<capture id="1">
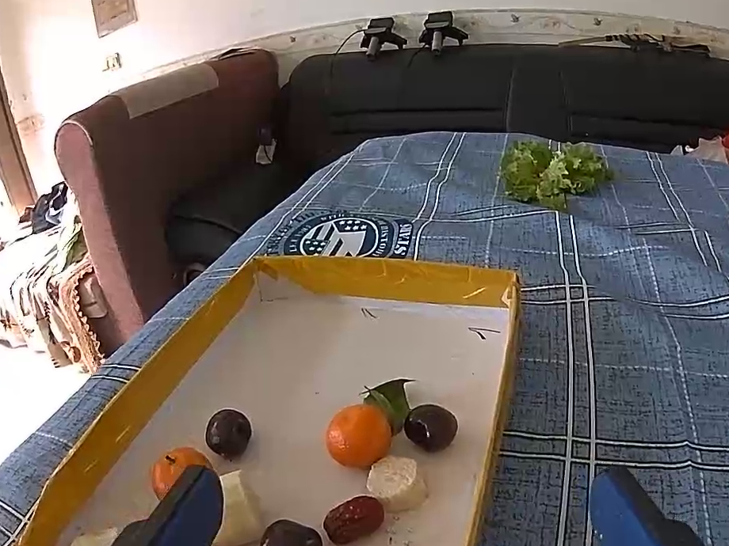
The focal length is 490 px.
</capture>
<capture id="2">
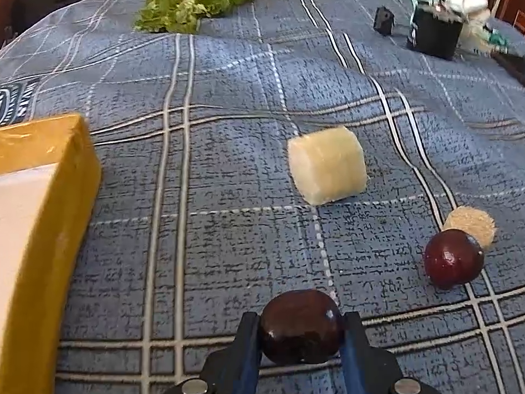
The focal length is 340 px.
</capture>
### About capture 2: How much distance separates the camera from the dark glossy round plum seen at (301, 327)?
Maybe 11 centimetres.

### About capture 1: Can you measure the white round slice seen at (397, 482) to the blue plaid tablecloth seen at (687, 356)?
About 23 centimetres apart.

